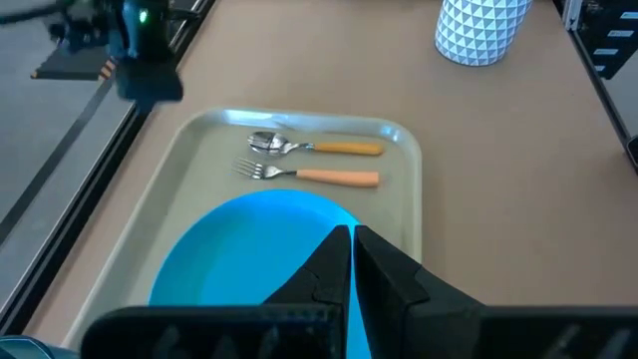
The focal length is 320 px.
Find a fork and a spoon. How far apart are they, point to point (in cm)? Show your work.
Fork: at (257, 171), depth: about 45.6 cm
Spoon: at (269, 143), depth: about 48.3 cm
Offset across the image: about 4.4 cm
Depth offset = 48.3 - 45.6 = 2.7 cm
Distance = sqrt(offset across the image^2 + depth offset^2) = sqrt(4.4^2 + 2.7^2) = 5.2 cm
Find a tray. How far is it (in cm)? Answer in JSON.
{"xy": [193, 183], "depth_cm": 45.0}
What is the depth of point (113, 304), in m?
0.351
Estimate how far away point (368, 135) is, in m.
0.484
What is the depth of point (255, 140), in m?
0.485
